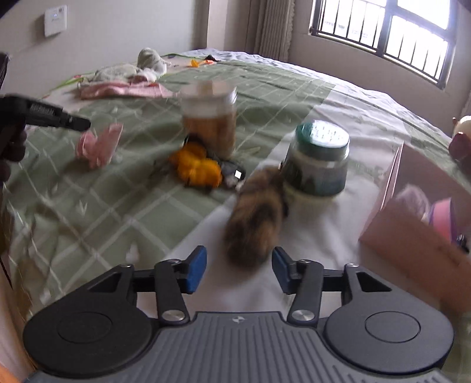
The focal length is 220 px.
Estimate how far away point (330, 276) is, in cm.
8.5
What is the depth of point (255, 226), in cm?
17.8
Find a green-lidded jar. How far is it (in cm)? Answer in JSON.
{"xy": [319, 159], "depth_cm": 22.7}
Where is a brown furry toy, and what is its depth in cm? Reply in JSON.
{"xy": [253, 218], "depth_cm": 18.3}
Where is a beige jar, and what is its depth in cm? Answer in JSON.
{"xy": [210, 118], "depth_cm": 25.3}
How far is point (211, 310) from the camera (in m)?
0.157
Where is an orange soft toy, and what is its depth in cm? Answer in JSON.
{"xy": [197, 168], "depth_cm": 24.7}
